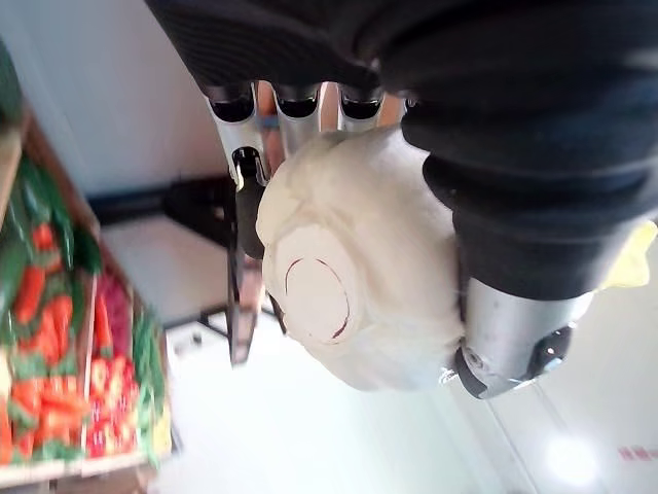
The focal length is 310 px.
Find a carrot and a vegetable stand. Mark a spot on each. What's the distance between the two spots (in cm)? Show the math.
Carrot: pixel (33, 282), depth ≈ 39.6 cm
Vegetable stand: pixel (58, 390), depth ≈ 46.7 cm
Gap in the image plane ≈ 17.4 cm
Depth gap = 46.7 - 39.6 = 7.1 cm
Distance = √(gap in the image plane² + depth gap²) = √(17.4² + 7.1²) = 18.8 cm
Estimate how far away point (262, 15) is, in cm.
6.2
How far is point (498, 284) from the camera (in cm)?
7.3
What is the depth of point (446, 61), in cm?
5.1
